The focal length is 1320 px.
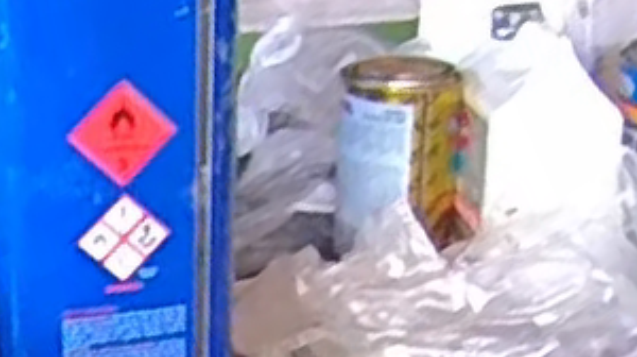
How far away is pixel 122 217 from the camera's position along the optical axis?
532 millimetres

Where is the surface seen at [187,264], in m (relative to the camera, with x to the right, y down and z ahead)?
(-0.054, 0.036, 0.549)

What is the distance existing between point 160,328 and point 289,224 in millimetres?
311

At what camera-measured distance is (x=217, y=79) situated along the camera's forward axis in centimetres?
52.7

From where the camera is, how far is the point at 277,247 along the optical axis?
84.3 cm

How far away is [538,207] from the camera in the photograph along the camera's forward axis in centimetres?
72.3

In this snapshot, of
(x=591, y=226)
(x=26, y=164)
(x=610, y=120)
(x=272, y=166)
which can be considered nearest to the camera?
(x=26, y=164)

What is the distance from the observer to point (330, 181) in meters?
0.84

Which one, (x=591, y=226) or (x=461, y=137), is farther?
(x=461, y=137)

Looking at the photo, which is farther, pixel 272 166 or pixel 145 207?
pixel 272 166

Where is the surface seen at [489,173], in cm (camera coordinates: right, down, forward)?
(9.7, -0.3, 75.0)

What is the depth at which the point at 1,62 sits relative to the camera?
503mm

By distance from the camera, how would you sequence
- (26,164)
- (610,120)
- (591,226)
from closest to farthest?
(26,164)
(591,226)
(610,120)

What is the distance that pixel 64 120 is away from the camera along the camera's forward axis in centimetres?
51.2

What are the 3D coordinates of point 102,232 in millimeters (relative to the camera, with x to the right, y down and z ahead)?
(-87, 22, 532)

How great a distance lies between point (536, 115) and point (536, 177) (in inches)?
1.37

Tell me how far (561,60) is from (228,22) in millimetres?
271

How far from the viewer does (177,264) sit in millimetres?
549

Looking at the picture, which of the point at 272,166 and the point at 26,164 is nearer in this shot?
the point at 26,164

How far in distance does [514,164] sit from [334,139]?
13.7 cm

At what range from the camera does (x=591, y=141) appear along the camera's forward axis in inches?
28.89

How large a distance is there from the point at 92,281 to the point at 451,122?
32.2cm

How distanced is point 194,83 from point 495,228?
0.24 m
